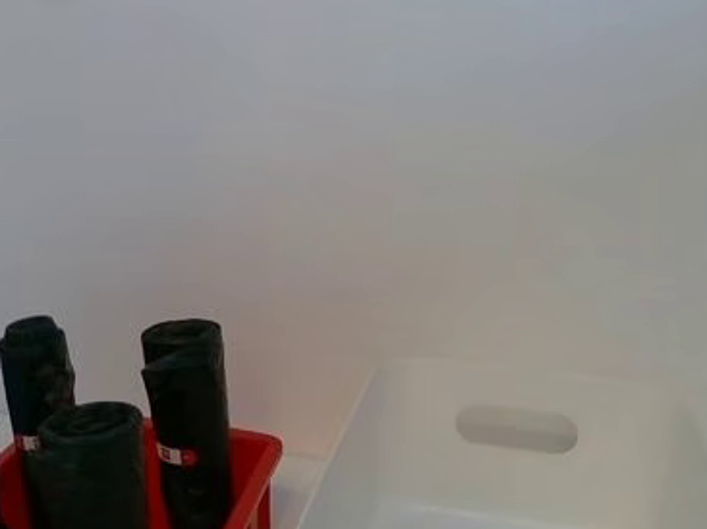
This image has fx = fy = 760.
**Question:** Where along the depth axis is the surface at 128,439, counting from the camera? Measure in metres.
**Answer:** I'd say 0.323 metres.

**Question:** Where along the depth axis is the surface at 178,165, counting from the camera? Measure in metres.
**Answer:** I'd say 0.558 metres.

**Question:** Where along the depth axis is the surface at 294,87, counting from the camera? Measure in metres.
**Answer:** I'd say 0.527 metres.

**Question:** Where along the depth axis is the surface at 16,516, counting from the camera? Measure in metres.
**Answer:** I'd say 0.459 metres.

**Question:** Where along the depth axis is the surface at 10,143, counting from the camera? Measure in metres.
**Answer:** I'd say 0.577 metres.

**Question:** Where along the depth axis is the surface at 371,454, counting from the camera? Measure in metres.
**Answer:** I'd say 0.500 metres.

